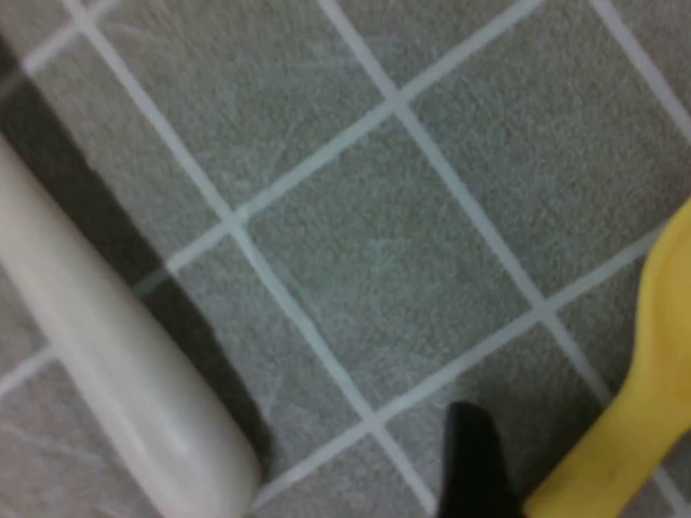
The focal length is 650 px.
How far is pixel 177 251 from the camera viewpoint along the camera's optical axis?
13.7 centimetres

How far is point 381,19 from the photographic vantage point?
12.8 centimetres

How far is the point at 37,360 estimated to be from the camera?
0.14 metres

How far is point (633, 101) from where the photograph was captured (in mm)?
126

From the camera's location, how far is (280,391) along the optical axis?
0.14m

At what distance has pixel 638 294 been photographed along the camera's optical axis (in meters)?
0.13

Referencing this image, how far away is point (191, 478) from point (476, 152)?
0.09 metres

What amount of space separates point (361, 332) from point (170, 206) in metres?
0.05

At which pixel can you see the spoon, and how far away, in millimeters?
[637, 410], 125 millimeters

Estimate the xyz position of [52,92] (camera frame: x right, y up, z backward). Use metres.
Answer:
(-0.059, 0.037, -0.134)

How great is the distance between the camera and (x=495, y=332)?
5.30 inches

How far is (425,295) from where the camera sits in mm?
134

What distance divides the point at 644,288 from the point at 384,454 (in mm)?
62

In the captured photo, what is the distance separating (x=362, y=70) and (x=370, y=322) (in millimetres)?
51

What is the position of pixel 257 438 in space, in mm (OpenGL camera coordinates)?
(-18, -36, -141)
